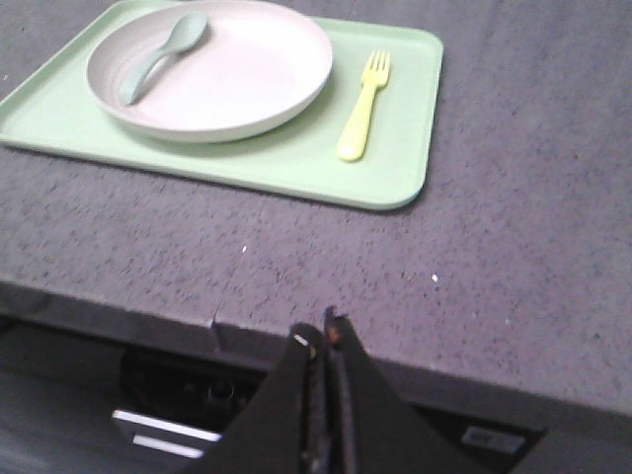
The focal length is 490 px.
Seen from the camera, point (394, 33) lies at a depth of 529mm.
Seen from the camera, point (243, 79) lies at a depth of 475mm.
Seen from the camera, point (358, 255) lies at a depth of 335mm.
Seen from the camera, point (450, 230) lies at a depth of 350mm.
